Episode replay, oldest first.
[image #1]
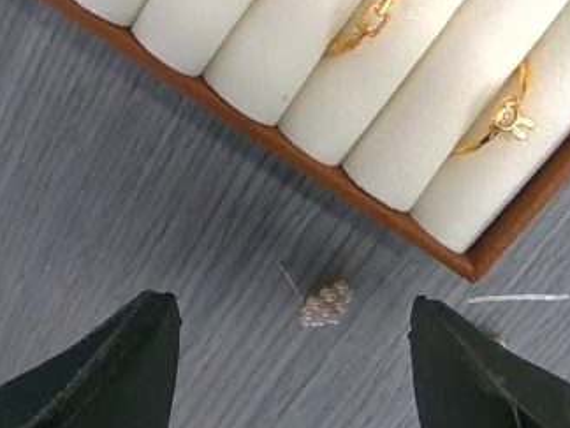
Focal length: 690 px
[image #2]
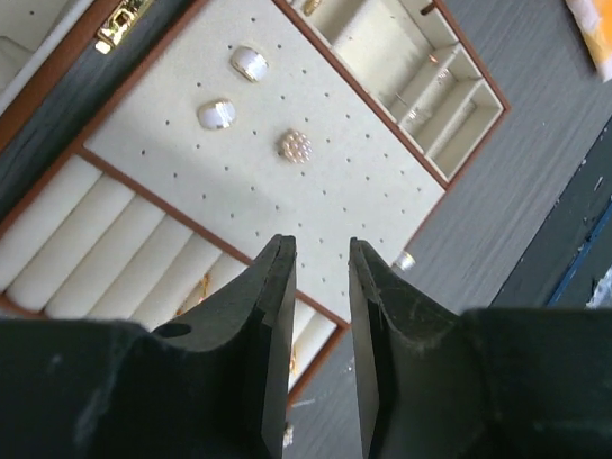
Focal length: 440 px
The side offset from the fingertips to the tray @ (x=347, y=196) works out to 1 cm right.
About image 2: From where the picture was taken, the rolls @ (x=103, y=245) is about 17 cm away.
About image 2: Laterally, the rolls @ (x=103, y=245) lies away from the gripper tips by 8 cm left.
